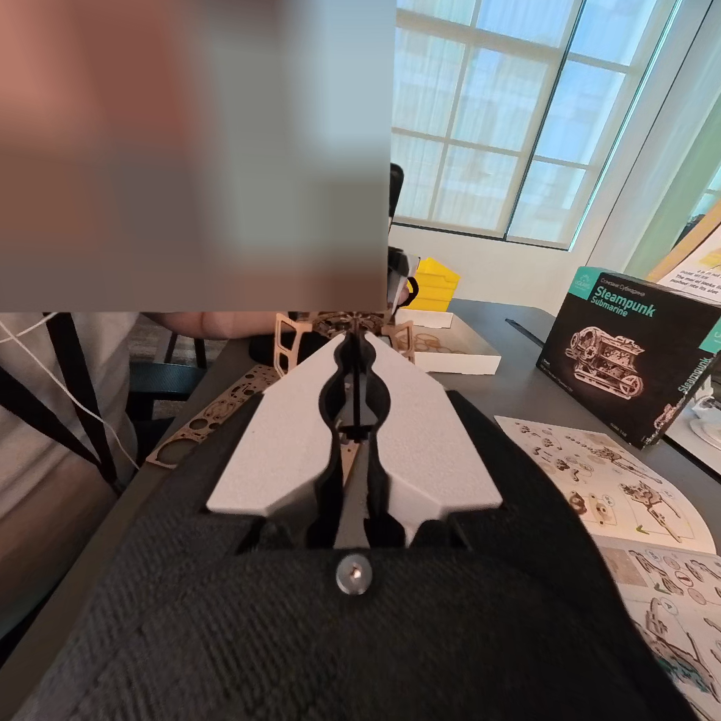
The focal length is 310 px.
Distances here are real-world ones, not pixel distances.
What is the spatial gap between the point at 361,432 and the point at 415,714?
0.099m

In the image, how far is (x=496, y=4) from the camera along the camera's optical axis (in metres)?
2.247

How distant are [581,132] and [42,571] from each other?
3.876 metres

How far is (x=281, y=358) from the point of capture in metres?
0.174

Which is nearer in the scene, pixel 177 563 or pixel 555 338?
pixel 177 563

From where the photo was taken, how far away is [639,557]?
0.784 feet

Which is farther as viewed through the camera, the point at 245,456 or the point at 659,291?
the point at 659,291

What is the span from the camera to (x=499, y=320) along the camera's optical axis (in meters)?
0.733

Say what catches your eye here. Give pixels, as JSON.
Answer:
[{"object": "model", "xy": [342, 324]}]

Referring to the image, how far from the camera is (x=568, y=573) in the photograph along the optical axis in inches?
2.11

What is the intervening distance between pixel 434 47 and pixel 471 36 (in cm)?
27.9

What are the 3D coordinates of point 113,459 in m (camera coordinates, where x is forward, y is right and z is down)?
(0.307, -0.250, 0.100)

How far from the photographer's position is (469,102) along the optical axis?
249.5 cm

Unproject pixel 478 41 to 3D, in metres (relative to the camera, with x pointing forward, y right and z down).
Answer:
(2.329, 0.891, -2.412)

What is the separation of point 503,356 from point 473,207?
2821 mm

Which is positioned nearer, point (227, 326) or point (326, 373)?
point (326, 373)

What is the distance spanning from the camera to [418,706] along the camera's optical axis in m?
0.038

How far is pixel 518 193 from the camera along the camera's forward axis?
9.269 ft
